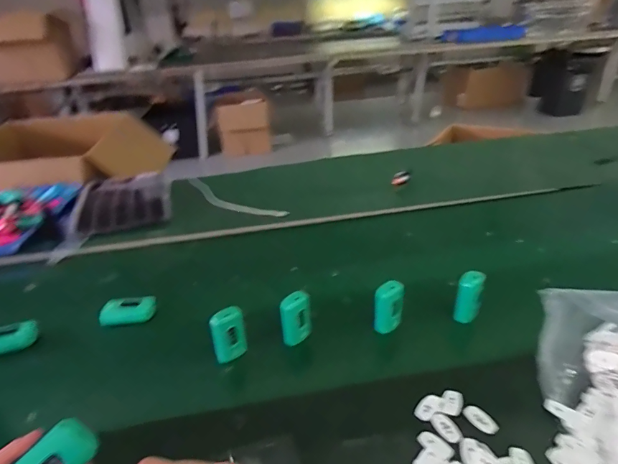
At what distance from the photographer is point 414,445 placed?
38.9 cm

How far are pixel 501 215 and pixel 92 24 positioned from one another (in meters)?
2.573

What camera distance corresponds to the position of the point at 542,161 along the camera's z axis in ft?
3.213

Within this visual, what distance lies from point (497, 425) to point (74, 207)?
884mm

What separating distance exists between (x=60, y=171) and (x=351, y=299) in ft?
3.146

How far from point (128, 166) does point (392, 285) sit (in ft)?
3.516

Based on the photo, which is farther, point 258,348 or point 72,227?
point 72,227

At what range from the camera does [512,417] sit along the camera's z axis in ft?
1.336

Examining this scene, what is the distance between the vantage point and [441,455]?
380 mm

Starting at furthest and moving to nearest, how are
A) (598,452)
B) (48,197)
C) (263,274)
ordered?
(48,197) → (263,274) → (598,452)

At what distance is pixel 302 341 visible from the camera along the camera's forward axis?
1.756ft

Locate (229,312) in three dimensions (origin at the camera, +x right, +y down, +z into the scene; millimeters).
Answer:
(-96, 97, 485)

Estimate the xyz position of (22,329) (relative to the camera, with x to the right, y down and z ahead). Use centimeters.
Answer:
(-38.3, 13.0, 53.8)

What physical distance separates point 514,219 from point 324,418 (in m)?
0.566

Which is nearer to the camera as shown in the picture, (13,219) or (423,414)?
(423,414)

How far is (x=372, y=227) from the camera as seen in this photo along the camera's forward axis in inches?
30.39

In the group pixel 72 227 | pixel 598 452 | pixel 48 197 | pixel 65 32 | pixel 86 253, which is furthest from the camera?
pixel 65 32

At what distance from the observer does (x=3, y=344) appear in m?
0.524

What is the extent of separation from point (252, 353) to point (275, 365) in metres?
0.034

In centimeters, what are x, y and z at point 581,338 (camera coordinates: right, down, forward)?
(32.2, 12.6, 47.8)

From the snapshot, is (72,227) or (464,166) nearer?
(72,227)

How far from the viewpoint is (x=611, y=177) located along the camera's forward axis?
3.064ft

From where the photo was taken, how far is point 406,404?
42.8cm
